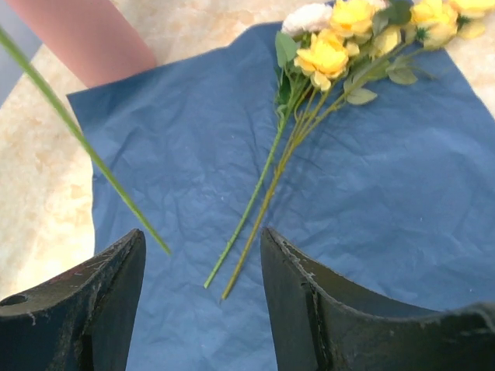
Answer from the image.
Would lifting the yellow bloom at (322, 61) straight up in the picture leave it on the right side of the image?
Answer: yes
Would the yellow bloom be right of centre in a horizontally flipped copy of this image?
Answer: no
